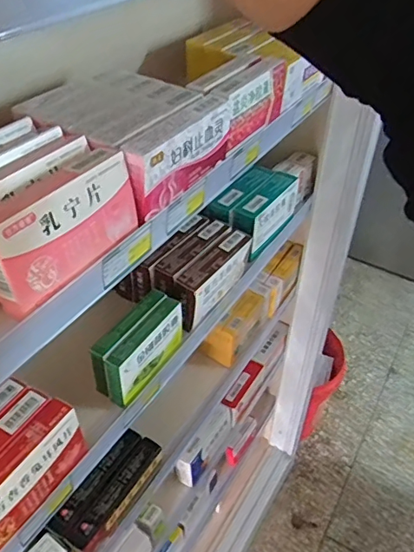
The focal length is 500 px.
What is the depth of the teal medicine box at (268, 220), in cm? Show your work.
Endpoints: (296, 176), (250, 258)
Real size ~ 15.0 cm
Size in the image = sqrt((296 - 250)**2 + (258 - 176)**2) = 94 px
Depth = focal length * real size / size in the image = 500 * 15.0 / 94 = 79.8 cm
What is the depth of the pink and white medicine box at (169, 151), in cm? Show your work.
Endpoints: (132, 186), (231, 114)
Real size ~ 11.8 cm
Size in the image = sqrt((231 - 132)**2 + (186 - 114)**2) = 122 px
Depth = focal length * real size / size in the image = 500 * 11.8 / 122 = 48.4 cm
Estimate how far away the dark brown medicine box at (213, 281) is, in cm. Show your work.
Endpoints: (250, 237), (182, 306)
Real size ~ 13.4 cm
Size in the image = sqrt((250 - 182)**2 + (306 - 237)**2) = 97 px
Depth = focal length * real size / size in the image = 500 * 13.4 / 97 = 69.1 cm
